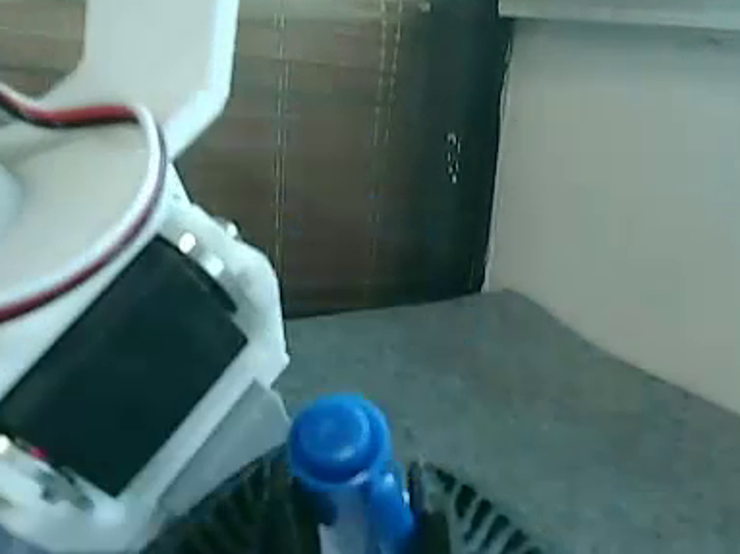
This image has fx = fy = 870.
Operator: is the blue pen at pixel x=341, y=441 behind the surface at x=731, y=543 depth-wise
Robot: no
